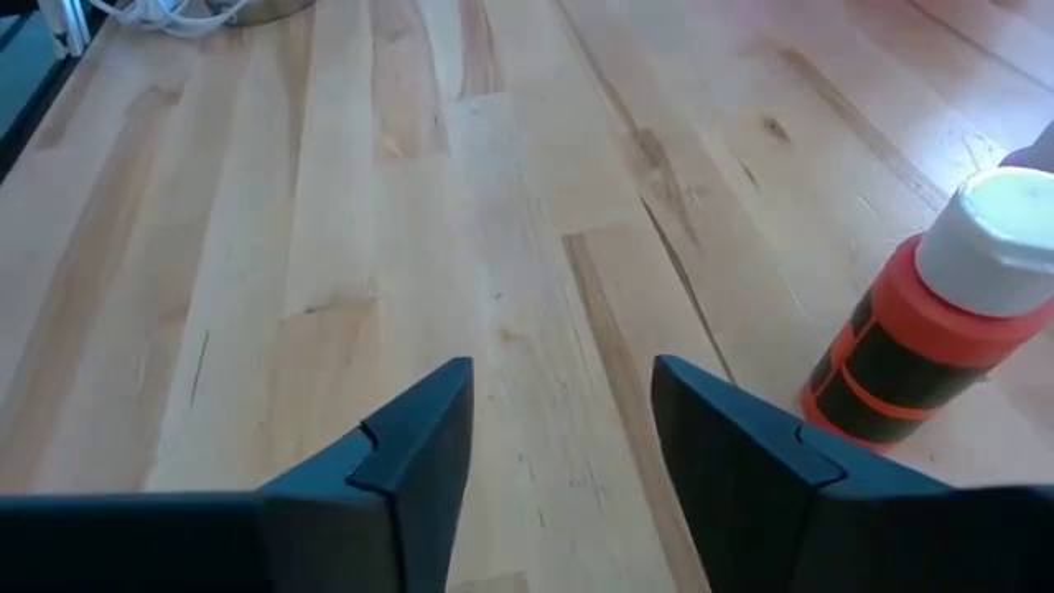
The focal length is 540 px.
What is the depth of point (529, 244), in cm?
25.1
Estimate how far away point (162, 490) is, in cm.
19.6
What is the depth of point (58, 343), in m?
0.245
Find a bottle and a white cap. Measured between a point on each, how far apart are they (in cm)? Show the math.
Bottle: at (957, 303), depth ≈ 12.0 cm
White cap: at (985, 247), depth ≈ 10.9 cm
Gap in the image plane ≈ 1.2 cm
Depth gap = 12.0 - 10.9 = 1.1 cm
Total distance = √(gap in the image plane² + depth gap²) = √(1.2² + 1.1²) = 1.6 cm
